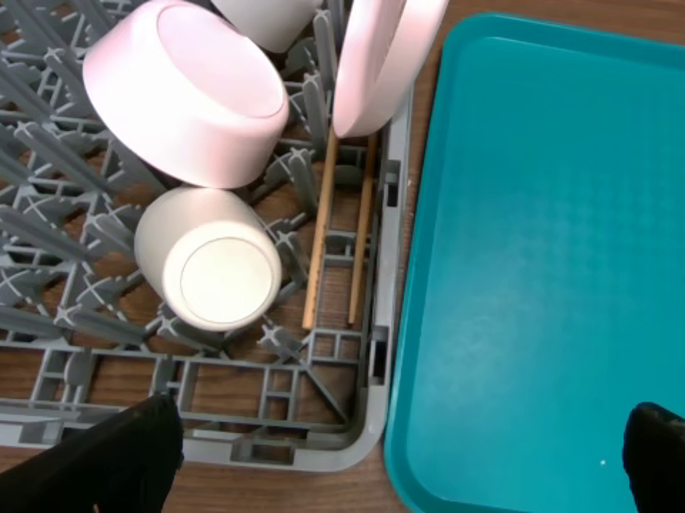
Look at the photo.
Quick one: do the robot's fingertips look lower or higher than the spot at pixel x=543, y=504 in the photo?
Higher
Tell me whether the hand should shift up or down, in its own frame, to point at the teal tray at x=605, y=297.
Down
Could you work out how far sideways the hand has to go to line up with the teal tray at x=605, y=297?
Right by 15.4 cm
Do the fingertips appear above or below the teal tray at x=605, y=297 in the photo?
Below
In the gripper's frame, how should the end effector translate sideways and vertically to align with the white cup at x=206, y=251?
Left by 9.4 cm and down by 2.1 cm
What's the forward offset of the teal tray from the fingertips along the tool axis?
23.7 cm
